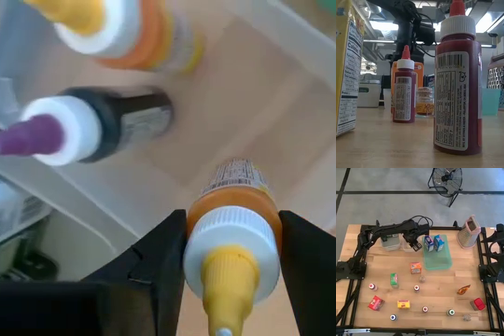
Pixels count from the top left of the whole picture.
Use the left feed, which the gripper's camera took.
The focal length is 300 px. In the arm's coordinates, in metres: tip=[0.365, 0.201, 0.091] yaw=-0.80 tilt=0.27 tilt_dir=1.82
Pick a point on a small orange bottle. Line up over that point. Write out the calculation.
Small orange bottle: pixel (233, 202)
Spot straight below the gripper: (231, 223)
Gap right in the image: about 0.003 m
Gap up in the image: about 0.011 m
Image right, in the arm's axes = (cos(yaw), sin(yaw)) = (cos(-0.80), sin(-0.80)) = (0.697, -0.717)
Image up, in the arm's axes = (-sin(yaw), cos(yaw)) = (0.717, 0.697)
Move = gap right * image right + gap up * image up = 0.003 * (0.697, -0.717) + 0.011 * (0.717, 0.697) = (0.010, 0.006) m
Target = tip + move = (0.365, 0.201) + (0.010, 0.006) = (0.375, 0.207) m
Distance to move = sqrt(0.010^2 + 0.006^2) = 0.012 m
Lined up already (within 0.02 m)? 0.012 < 0.02, so yes
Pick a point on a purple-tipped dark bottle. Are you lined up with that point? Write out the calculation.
Purple-tipped dark bottle: pixel (89, 126)
Spot straight below the gripper: (231, 223)
Gap right in the image: about -0.058 m
Gap up in the image: about 0.034 m
Image right, in the arm's axes = (cos(yaw), sin(yaw)) = (cos(-0.80), sin(-0.80)) = (0.697, -0.717)
Image up, in the arm's axes = (-sin(yaw), cos(yaw)) = (0.717, 0.697)
Move = gap right * image right + gap up * image up = -0.058 * (0.697, -0.717) + 0.034 * (0.717, 0.697) = (-0.016, 0.065) m
Target = tip + move = (0.365, 0.201) + (-0.016, 0.065) = (0.349, 0.266) m
Distance to move = sqrt((-0.016)^2 + 0.065^2) = 0.067 m
Lined up (within 0.02 m)? 0.067 >= 0.02, so no
